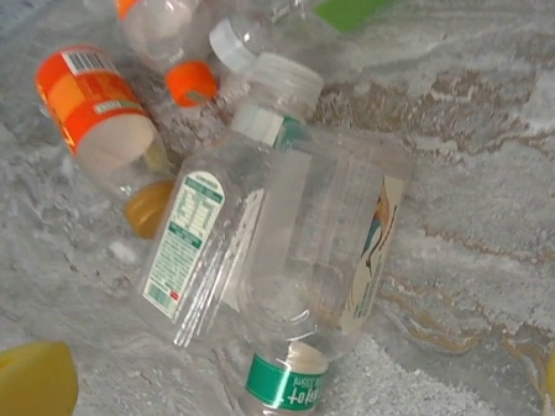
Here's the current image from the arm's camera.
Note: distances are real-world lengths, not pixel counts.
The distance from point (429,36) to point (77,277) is 33 centimeters.
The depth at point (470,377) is 23 centimeters.
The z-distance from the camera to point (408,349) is 25 centimeters.
